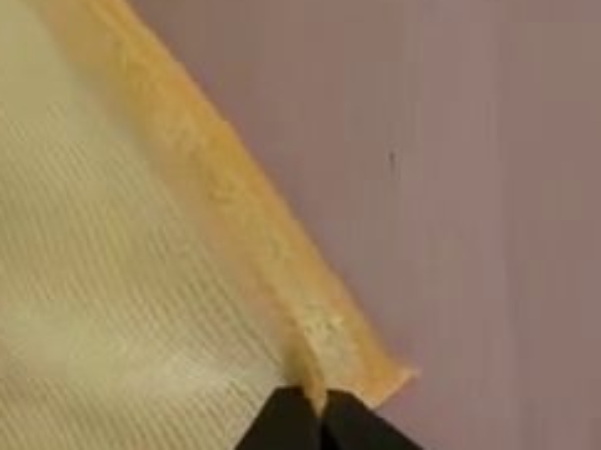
range to the spot at pixel (278, 48): 6.8 inches
farther target (the spot at pixel (424, 58), the spot at pixel (451, 396)): the spot at pixel (424, 58)
the spot at pixel (137, 218) depth value: 6.0 inches
viewer distance to the spot at pixel (587, 436): 5.7 inches
the spot at pixel (441, 194) camera distance: 6.4 inches
